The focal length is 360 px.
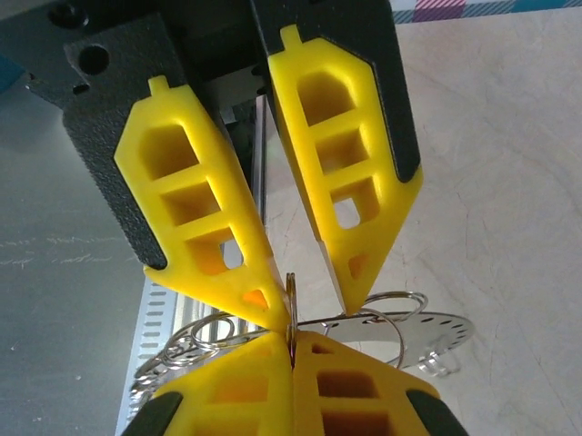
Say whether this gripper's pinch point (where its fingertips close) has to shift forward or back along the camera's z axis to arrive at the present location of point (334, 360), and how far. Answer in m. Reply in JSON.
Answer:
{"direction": "back", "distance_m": 0.018}

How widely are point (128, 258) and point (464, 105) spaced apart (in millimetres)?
478

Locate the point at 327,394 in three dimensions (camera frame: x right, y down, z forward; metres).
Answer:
(0.008, 0.035, 0.072)

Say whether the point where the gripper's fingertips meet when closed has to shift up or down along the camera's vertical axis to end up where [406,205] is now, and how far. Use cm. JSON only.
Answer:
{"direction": "up", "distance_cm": 3.8}

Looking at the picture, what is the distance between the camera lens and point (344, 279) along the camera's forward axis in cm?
8.5

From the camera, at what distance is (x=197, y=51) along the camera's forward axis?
0.09 m

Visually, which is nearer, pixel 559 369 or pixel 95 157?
pixel 95 157

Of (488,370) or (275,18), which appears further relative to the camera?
(488,370)

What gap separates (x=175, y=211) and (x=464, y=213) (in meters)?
0.40

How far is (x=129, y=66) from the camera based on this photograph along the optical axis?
0.238ft

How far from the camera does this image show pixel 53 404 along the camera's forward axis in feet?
1.12

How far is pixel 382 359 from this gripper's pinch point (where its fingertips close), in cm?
28.0

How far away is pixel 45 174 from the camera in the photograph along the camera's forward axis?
19.21 inches

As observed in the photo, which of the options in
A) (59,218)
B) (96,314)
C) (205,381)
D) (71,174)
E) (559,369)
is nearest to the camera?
(205,381)

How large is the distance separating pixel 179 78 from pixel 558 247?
1.442ft

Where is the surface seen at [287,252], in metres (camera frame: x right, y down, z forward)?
(0.001, 0.038, 0.401)

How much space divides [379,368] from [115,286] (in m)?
0.39

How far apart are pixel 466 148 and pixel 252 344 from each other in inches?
17.89

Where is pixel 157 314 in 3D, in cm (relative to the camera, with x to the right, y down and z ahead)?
(-13.8, 10.2, 38.1)

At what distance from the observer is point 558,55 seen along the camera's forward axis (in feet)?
1.70

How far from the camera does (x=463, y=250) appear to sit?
0.39m

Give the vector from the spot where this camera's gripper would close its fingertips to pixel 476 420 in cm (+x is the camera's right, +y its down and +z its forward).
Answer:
(16.4, 14.0, 21.5)

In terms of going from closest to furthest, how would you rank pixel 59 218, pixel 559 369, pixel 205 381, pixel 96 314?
pixel 205 381
pixel 559 369
pixel 96 314
pixel 59 218

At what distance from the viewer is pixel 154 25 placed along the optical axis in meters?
0.07

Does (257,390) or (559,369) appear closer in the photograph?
(257,390)

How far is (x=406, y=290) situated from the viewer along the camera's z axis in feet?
1.22

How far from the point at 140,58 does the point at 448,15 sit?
0.73 meters
